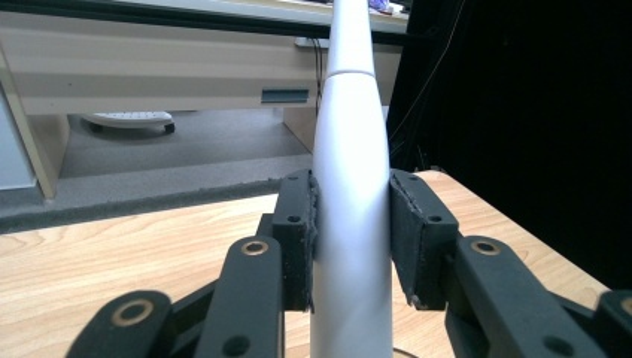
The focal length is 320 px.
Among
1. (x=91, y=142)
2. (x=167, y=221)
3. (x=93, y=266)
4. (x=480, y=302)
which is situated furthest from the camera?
(x=91, y=142)

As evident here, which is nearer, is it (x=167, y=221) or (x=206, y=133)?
(x=167, y=221)

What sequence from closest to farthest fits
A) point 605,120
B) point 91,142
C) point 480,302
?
point 480,302, point 605,120, point 91,142

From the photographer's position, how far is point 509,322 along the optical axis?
0.05 meters

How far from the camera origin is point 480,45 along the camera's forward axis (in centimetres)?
113.8

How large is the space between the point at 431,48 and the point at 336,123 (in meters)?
1.22

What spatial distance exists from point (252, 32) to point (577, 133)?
0.98 meters

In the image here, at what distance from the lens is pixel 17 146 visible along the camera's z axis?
100.5 centimetres

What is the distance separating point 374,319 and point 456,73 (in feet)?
4.22

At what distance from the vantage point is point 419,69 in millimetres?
1206

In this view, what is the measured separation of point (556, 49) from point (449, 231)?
3.922ft

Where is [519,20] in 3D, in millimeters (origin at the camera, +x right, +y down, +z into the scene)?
(658, -516, 1040)

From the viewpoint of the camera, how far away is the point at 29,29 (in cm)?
89.9

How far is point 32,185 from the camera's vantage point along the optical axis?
1.08 meters

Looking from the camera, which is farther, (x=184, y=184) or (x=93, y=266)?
(x=184, y=184)

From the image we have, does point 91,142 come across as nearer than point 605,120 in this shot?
No

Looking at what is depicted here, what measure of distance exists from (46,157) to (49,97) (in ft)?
0.84

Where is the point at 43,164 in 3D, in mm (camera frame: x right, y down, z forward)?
(-933, -49, 1098)

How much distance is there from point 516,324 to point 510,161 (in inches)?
49.96

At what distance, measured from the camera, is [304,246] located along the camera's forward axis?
75 millimetres

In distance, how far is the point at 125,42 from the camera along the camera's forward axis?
1.01 meters

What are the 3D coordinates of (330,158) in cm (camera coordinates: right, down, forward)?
(0.4, -0.6, 9.3)

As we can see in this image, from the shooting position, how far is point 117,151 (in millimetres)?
1446
